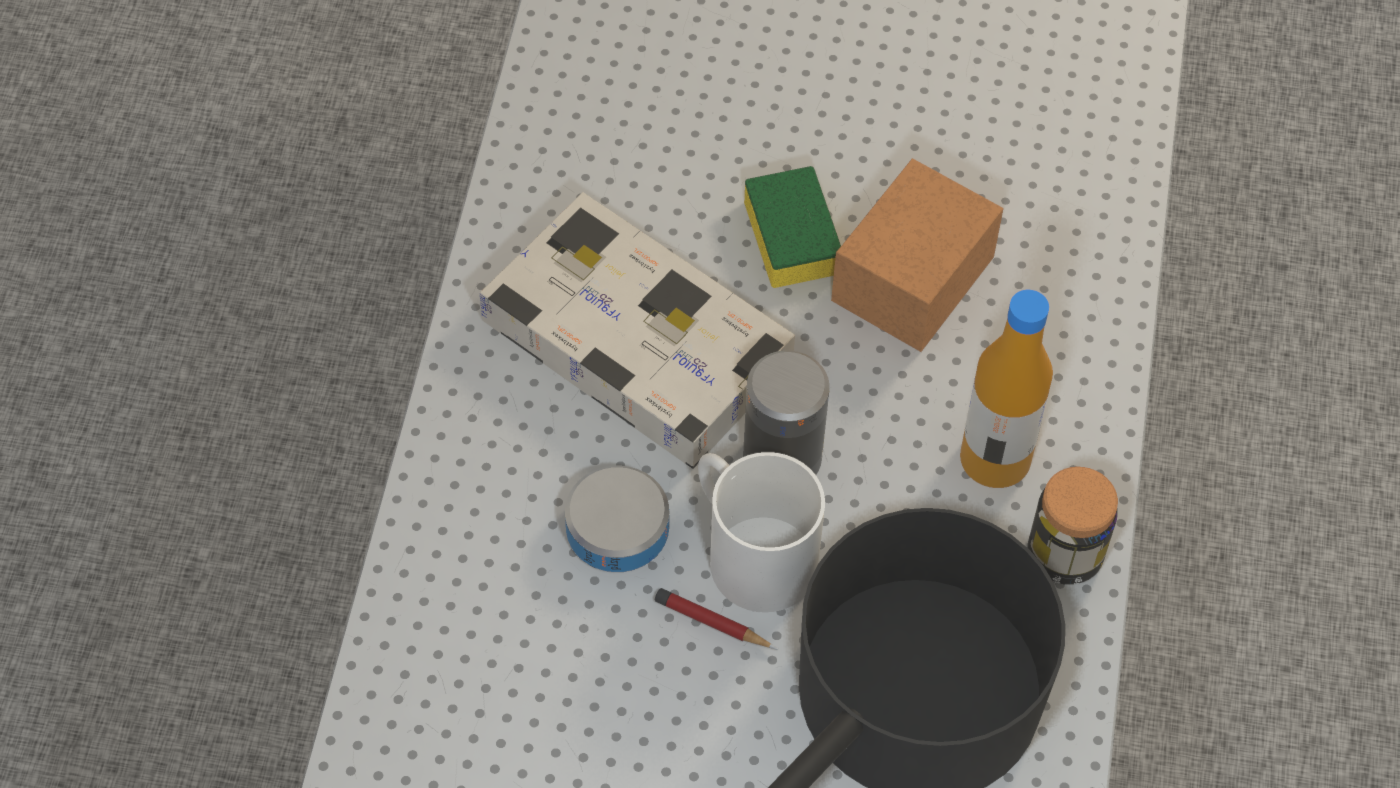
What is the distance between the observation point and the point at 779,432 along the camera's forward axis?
6.707ft

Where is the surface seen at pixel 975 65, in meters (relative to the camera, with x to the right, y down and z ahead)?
(0.255, -0.304, 2.366)

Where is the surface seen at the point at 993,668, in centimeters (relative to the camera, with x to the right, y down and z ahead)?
(23.4, 21.9, 204.3)

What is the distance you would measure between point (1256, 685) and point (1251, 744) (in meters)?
0.07

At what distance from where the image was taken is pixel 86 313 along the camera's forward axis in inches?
121.30

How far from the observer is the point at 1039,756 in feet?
6.59

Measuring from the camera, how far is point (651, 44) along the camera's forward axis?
237.4 cm

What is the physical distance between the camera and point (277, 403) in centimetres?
301.9

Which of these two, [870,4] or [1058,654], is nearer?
[1058,654]

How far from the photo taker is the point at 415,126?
3.23 meters

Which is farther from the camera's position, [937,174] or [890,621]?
[937,174]

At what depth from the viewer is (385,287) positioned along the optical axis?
3.11m

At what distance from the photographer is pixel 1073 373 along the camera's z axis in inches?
86.34

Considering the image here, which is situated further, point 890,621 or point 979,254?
point 979,254

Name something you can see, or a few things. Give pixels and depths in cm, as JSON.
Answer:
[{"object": "marker", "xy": [710, 618], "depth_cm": 205.4}, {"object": "sponge", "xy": [792, 226], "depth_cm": 222.6}]

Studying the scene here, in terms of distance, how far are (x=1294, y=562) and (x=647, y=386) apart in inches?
43.11

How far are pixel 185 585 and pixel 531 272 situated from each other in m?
0.89

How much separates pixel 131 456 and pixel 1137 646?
1176 mm
